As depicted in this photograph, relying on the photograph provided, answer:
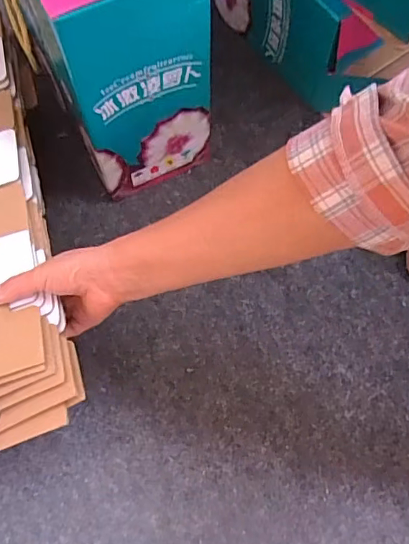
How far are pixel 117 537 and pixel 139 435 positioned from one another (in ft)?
0.346

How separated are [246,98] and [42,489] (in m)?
0.568

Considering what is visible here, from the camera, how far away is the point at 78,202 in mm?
642

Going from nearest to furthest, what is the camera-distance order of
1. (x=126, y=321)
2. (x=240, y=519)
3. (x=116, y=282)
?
(x=116, y=282), (x=240, y=519), (x=126, y=321)

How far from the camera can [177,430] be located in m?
0.519

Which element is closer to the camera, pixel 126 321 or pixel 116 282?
pixel 116 282

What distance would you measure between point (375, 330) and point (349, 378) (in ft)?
0.219

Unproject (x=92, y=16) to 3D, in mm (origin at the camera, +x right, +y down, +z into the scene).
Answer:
(-89, -199, 414)

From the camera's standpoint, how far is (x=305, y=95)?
0.690 metres

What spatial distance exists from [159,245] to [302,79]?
412mm

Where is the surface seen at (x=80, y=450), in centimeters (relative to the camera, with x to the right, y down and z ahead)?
(-13.5, 19.7, 51.0)

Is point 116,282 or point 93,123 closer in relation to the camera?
point 116,282

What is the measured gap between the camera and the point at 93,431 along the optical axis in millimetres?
519

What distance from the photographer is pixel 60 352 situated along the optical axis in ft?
1.376

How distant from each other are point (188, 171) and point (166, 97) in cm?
14.0

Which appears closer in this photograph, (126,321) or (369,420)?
(369,420)

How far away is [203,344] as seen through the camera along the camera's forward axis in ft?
1.832

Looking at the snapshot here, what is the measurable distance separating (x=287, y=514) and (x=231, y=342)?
0.195 metres

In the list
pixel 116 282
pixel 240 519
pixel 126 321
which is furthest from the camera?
pixel 126 321

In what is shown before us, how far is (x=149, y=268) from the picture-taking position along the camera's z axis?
0.396 metres

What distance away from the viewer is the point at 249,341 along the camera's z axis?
0.560 m

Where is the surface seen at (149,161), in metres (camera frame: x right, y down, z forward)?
(-0.067, -0.128, 0.608)

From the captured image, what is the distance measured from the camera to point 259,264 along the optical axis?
0.360 m
